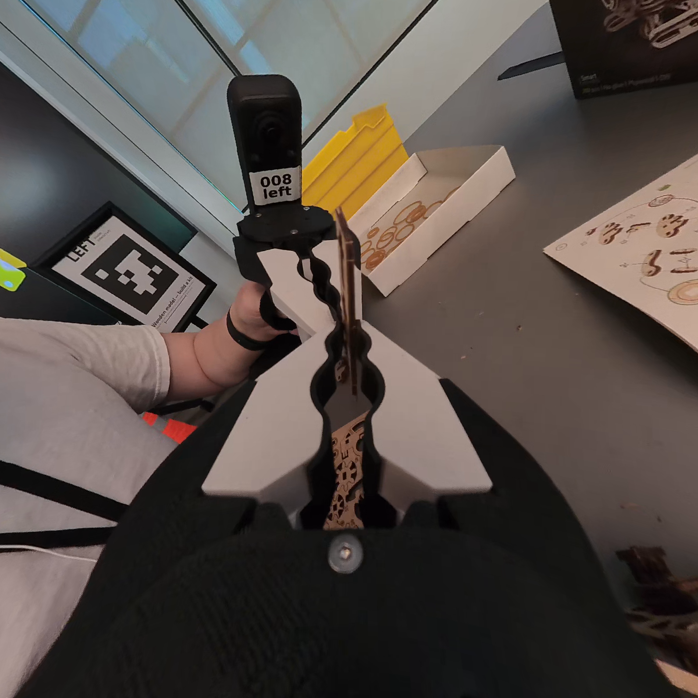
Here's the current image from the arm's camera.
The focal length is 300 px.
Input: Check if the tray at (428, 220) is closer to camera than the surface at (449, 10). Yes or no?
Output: Yes.
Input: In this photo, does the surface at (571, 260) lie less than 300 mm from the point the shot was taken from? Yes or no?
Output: Yes.
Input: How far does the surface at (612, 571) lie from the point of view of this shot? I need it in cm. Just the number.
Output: 10.8
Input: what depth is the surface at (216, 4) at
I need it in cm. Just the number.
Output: 192.7
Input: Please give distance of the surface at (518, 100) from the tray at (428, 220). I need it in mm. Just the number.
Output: 251
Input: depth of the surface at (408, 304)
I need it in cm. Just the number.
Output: 28.3
